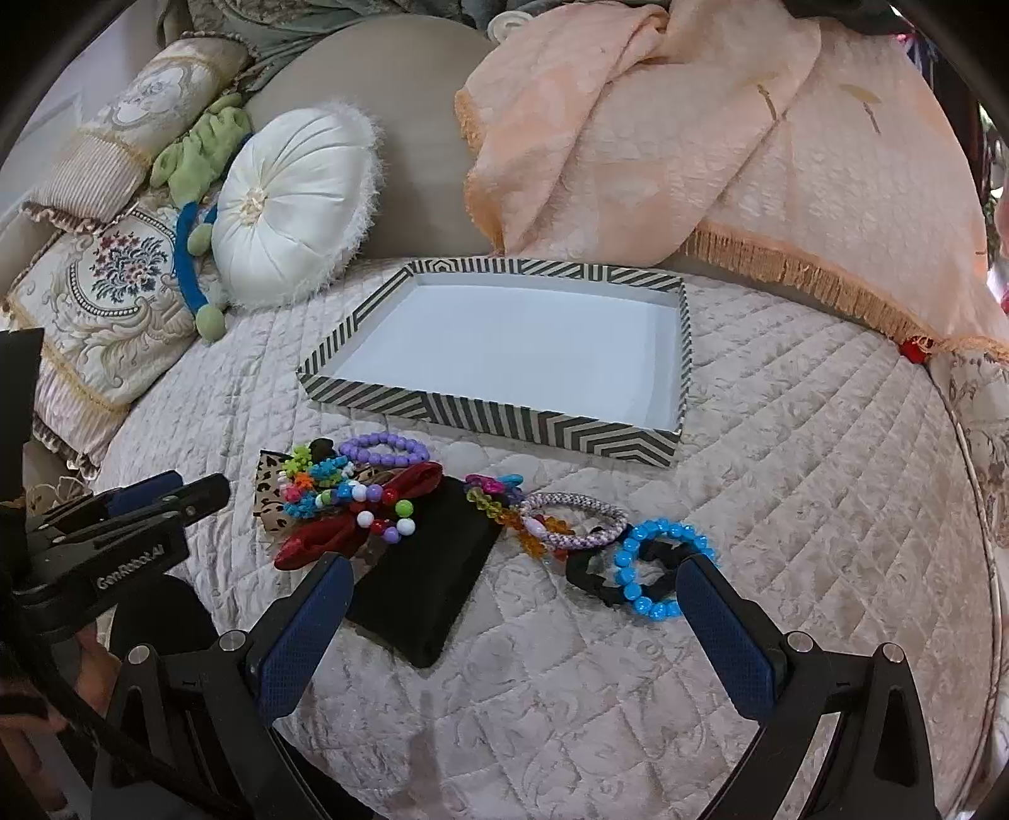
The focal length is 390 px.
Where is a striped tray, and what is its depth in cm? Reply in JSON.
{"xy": [649, 445], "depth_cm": 23.6}
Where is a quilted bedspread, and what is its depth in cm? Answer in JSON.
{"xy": [821, 471], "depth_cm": 22.6}
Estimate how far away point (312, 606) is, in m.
0.081
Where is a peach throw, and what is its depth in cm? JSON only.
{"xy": [600, 135], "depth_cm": 35.6}
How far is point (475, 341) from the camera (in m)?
0.367
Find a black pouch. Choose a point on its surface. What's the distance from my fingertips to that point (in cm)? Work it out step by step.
Where the fingertips would meet: pixel (510, 554), depth ≈ 12.9 cm
Black pouch: pixel (411, 596), depth ≈ 17.9 cm
Ahead = object depth − fingertip depth = 17.9 − 12.9 = 5.0 cm
Right of the fingertips ≈ -4.9 cm
Down from the fingertips ≈ 3.7 cm
Straight-line distance = √(ahead² + right² + down²) = √(5.0² + (-4.9)² + 3.7²) = 7.9 cm
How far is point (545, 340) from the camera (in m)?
0.355
